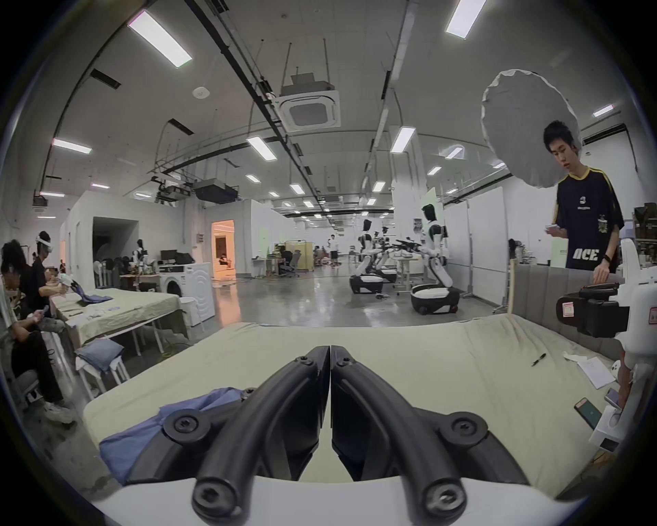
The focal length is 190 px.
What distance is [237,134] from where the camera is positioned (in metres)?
4.827

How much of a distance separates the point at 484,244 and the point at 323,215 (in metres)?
6.821

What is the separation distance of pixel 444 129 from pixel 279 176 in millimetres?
7317

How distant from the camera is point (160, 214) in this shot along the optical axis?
5203mm

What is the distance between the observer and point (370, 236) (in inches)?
154.00

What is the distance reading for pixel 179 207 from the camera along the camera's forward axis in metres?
6.039

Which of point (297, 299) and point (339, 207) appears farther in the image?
point (339, 207)

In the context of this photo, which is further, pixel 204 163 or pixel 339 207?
pixel 339 207

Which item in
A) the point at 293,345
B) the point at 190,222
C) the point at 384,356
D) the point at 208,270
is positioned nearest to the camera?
the point at 384,356

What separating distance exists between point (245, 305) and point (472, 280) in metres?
4.319

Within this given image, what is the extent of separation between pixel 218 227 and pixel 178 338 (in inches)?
268.35

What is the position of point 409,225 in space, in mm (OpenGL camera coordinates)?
(2588, 1225, -5806)

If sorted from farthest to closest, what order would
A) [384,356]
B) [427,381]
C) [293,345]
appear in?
[293,345] > [384,356] > [427,381]

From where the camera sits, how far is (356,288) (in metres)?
4.011

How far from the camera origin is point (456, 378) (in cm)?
50.9

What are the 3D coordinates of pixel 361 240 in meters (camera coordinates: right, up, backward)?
(0.678, 0.482, -3.978)

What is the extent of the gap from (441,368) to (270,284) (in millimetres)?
5637

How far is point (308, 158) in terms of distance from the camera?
25.249 ft

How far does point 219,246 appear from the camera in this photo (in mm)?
7354

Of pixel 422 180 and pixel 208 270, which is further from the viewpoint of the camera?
pixel 422 180

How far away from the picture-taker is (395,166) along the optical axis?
5.783 meters

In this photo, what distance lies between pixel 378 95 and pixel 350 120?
1.450m

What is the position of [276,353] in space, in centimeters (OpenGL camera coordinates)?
(-24.1, -41.2, -81.2)
